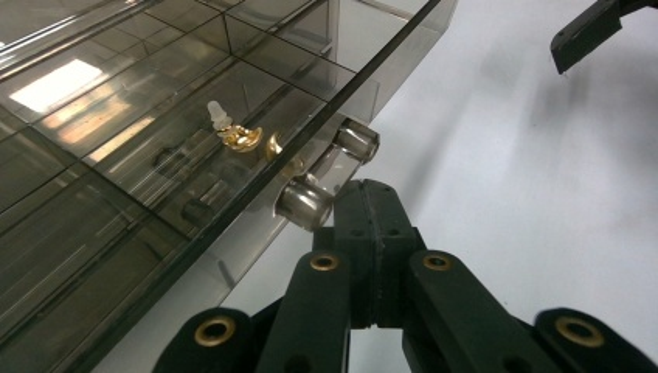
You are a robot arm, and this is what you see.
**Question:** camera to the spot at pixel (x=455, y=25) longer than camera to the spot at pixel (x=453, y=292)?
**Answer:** Yep.

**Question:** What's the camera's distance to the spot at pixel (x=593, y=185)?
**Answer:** That's 199 mm.

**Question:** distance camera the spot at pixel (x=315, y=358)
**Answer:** That's 48 mm.

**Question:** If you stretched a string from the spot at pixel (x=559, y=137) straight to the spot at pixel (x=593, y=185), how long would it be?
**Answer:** My estimate is 39 mm.

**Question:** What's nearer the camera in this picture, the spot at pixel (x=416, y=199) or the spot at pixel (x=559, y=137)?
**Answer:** The spot at pixel (x=416, y=199), it seems.

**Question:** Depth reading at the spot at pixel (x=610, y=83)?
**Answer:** It's about 257 mm away.

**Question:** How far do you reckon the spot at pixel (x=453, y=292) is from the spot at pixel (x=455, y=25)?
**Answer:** Best guess: 295 mm.

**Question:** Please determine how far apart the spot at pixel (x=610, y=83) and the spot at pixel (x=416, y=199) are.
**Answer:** 201 mm or so.

